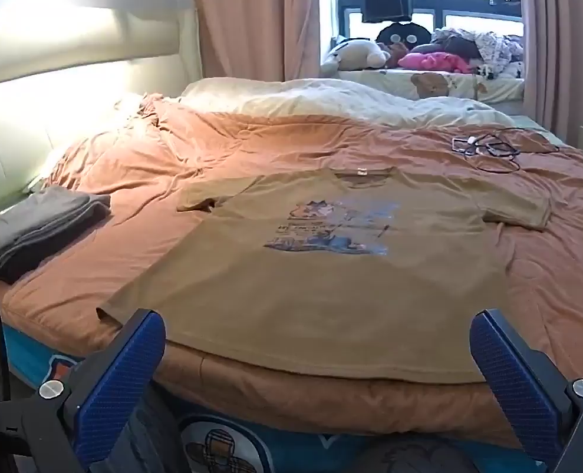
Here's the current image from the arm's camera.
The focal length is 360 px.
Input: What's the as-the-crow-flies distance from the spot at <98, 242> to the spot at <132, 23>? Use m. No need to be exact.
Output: About 1.22 metres
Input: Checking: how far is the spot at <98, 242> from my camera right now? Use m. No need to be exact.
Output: About 0.59 metres
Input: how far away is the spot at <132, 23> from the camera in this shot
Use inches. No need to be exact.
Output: About 51 inches
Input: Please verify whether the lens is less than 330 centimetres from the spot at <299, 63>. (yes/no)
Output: Yes
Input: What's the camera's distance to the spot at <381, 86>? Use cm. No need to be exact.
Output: About 181 centimetres
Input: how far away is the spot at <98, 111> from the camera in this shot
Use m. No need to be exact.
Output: About 1.15 metres
